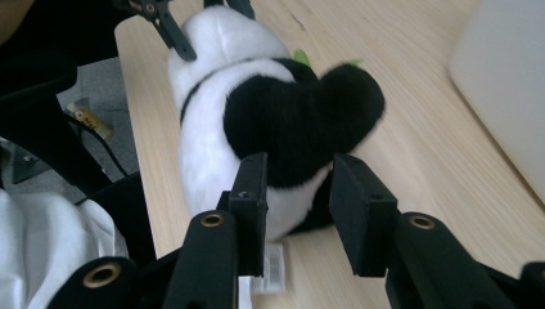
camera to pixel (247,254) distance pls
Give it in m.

0.075

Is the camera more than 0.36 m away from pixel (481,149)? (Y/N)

N

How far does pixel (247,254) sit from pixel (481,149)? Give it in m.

0.286

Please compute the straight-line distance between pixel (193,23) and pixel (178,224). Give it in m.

0.187

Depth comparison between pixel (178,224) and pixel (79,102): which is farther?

pixel (79,102)

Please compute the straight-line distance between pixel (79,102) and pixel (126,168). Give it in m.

0.541

